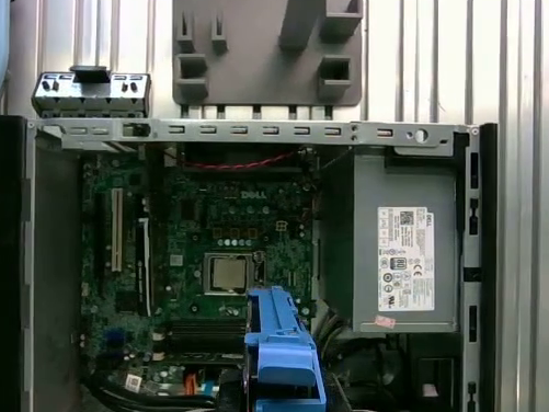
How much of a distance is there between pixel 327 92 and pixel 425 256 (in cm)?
21.3

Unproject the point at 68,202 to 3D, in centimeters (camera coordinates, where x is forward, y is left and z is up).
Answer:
(41.8, 20.4, 0.4)

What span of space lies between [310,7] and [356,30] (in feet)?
0.404

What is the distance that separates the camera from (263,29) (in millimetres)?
479

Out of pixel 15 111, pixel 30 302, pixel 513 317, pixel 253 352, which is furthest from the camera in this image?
pixel 513 317

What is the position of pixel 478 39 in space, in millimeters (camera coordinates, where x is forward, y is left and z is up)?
(504, -231, 188)

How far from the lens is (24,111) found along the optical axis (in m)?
0.463

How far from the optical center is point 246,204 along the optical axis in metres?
0.460

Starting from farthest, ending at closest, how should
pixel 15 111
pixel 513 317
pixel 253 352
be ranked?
1. pixel 513 317
2. pixel 15 111
3. pixel 253 352

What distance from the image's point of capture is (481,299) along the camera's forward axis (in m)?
0.320

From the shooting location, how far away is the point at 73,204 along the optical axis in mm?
435

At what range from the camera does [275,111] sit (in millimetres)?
482

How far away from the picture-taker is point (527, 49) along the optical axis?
0.508 meters

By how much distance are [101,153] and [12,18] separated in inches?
7.33

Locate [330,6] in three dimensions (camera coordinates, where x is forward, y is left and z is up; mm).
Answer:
(483, -61, 220)

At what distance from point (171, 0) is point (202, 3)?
35mm

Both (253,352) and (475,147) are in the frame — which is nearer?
(253,352)

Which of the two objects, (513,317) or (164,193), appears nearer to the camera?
(164,193)

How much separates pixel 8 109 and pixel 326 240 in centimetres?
37.3

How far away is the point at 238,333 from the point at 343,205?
0.611 ft

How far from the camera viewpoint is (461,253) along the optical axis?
32.6 centimetres

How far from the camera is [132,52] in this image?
474 millimetres

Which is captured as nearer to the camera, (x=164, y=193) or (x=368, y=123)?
(x=368, y=123)
